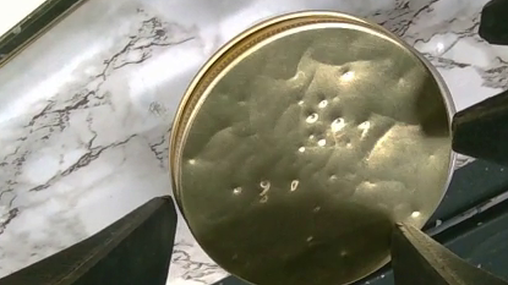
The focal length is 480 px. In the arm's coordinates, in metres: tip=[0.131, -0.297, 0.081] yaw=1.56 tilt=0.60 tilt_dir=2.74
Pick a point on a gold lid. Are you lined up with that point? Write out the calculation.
Gold lid: pixel (311, 138)
Going straight down, the gripper lands at: (279, 236)
Offset right in the picture: about 0.009 m
Offset up in the picture: about 0.033 m
Picture right, in the arm's axes = (cos(yaw), sin(yaw)) = (cos(1.56), sin(1.56)) = (0.011, 1.000)
Picture up, in the arm's axes = (-sin(yaw), cos(yaw)) = (-1.000, 0.011)
Move = offset right * picture right + offset up * picture up = 0.009 * (0.011, 1.000) + 0.033 * (-1.000, 0.011) = (-0.033, 0.009) m
Goal = tip + move = (0.131, -0.297) + (-0.033, 0.009) = (0.098, -0.288) m
Length of the move = sqrt((-0.033)^2 + 0.009^2) = 0.034 m
Lined up (within 0.02 m)? 0.034 >= 0.02, so no
